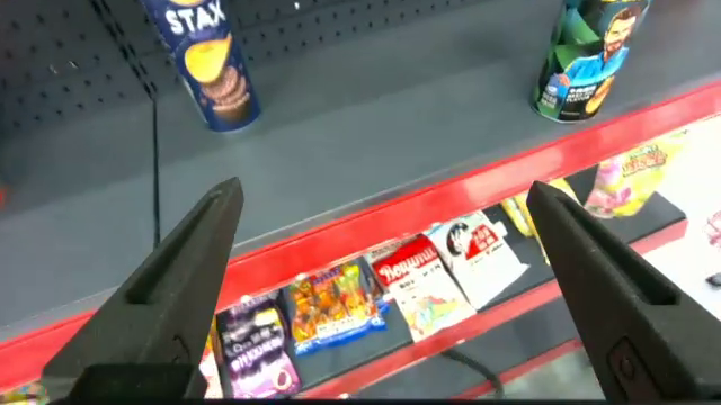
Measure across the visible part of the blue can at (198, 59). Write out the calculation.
True size ≈ 6.1 cm
Endpoints: (179, 70), (235, 41)
Size in the image = √((235 - 179)² + (70 - 41)²) = 63 px
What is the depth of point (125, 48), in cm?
42.6
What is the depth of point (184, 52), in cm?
33.0
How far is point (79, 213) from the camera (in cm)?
35.0
